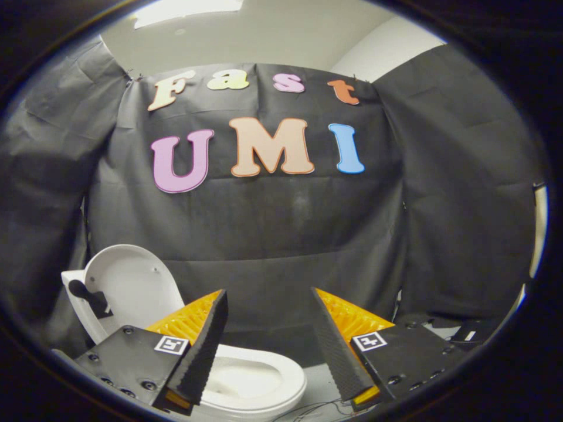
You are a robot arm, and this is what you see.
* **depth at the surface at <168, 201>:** 69.1 cm
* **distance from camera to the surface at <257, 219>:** 71.4 cm
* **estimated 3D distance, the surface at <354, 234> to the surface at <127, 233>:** 99.8 cm
